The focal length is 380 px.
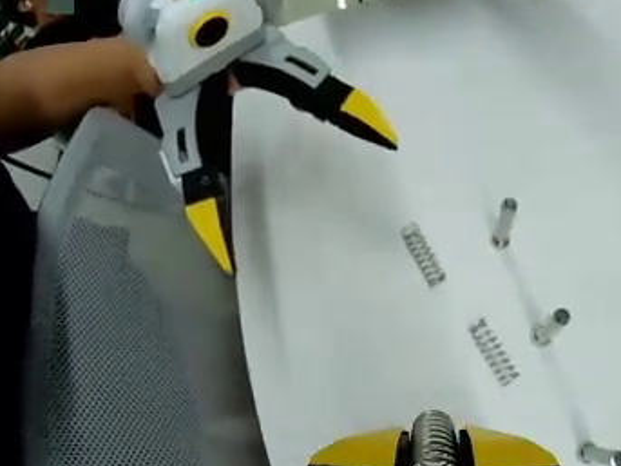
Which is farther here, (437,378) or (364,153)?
(364,153)

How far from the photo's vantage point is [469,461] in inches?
3.20

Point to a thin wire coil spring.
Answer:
(433,454)

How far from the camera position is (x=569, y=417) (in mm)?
203

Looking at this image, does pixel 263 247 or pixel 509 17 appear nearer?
pixel 263 247

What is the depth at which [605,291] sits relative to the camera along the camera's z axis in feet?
0.763

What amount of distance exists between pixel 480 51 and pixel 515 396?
0.385 metres

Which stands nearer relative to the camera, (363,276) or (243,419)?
(363,276)

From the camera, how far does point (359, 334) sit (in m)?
0.287

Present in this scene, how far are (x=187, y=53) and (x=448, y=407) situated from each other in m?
0.289

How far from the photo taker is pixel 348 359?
280 millimetres

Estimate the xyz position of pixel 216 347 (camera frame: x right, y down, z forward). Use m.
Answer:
(-0.098, 0.109, 0.367)

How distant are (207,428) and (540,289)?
306 mm

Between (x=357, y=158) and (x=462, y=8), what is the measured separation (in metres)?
0.308

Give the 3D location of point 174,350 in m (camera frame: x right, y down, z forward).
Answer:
(-0.128, 0.100, 0.323)

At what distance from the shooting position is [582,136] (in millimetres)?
302

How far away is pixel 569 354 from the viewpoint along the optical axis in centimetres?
22.3

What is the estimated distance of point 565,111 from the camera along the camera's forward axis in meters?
0.322
